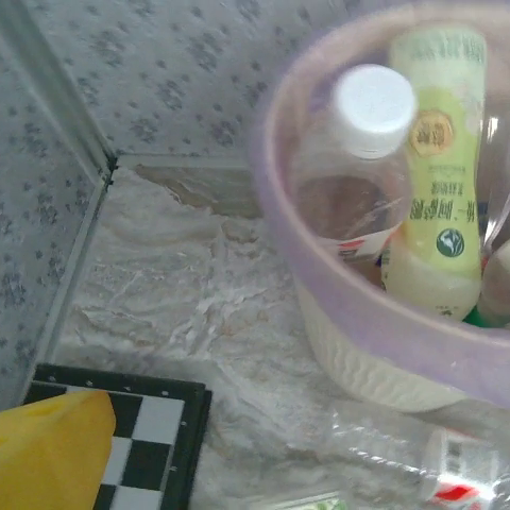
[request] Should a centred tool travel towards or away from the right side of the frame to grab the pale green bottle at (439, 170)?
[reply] Towards.
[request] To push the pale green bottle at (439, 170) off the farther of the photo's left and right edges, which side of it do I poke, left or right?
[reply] Right.
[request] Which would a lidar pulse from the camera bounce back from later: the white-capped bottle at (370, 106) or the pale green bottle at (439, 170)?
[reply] The pale green bottle.
